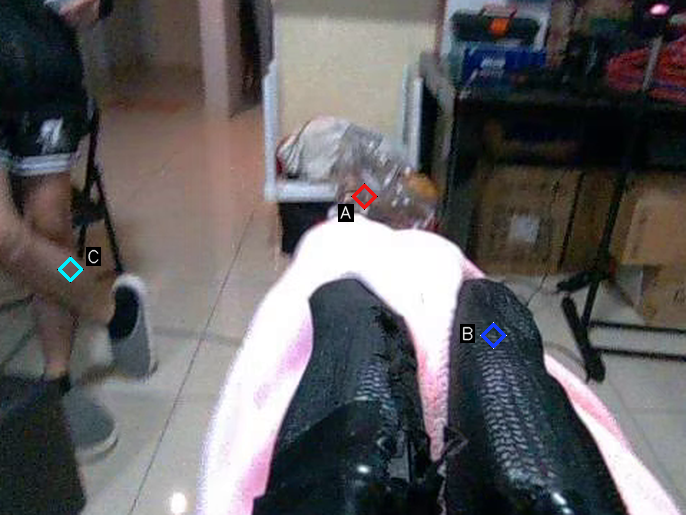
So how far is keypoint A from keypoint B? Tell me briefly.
Close to 1.608 metres.
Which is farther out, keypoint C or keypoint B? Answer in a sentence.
Keypoint C is further away.
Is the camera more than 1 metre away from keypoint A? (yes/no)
Yes
